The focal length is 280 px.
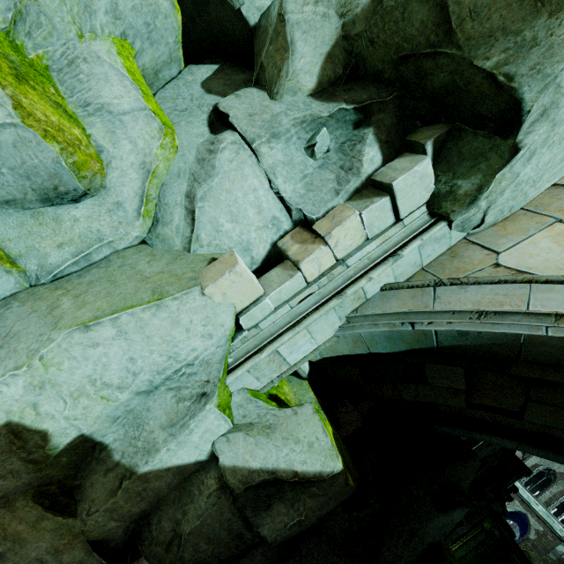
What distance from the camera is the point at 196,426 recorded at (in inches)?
111

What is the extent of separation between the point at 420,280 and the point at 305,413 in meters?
1.90

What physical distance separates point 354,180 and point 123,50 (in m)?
3.33

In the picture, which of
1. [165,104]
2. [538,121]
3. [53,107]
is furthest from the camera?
[165,104]

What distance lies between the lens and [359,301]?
3.26 meters

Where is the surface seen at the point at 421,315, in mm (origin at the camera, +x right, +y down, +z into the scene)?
(1463, 355, 2953)

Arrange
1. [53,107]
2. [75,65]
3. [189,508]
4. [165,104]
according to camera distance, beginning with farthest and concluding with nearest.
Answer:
[165,104] → [75,65] → [53,107] → [189,508]

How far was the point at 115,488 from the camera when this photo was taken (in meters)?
2.77

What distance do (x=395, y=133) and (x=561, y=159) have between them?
1.62m

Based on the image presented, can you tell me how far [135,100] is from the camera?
3.40m

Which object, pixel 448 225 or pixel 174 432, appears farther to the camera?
pixel 448 225

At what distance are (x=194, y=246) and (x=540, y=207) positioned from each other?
13.2 ft

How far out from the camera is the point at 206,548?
2.77 meters

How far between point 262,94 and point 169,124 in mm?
1282

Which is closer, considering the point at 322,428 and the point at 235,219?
the point at 322,428

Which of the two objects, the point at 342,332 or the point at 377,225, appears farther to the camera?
the point at 342,332

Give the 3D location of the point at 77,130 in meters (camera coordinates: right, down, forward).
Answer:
(-2.25, -1.66, 3.09)

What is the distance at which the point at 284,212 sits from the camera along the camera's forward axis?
11.3ft

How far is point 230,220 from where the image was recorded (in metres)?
3.35

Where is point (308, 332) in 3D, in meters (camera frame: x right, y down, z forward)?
(0.30, 0.57, 3.19)

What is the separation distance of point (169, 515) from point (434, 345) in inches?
128

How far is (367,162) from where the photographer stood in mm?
3127

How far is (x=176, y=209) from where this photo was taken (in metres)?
3.48
